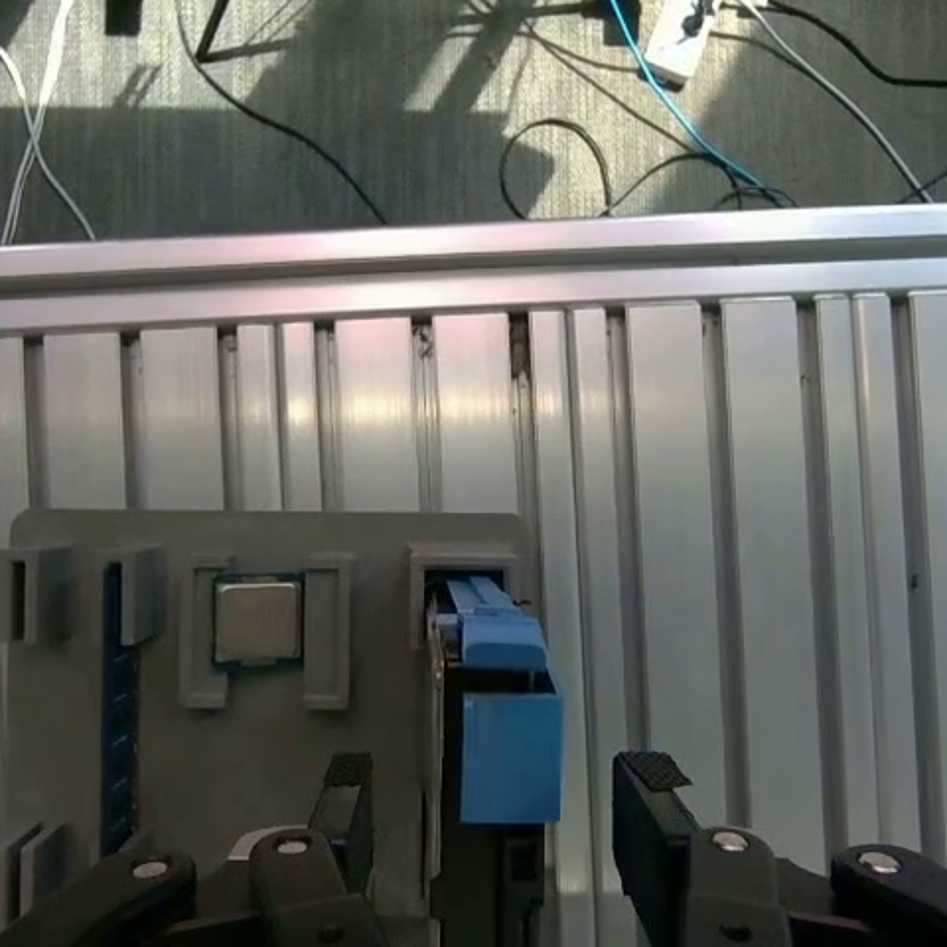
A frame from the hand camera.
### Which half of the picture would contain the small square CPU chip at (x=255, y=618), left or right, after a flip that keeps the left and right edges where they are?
left

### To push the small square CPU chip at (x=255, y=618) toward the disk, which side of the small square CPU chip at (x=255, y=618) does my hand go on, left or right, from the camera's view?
left

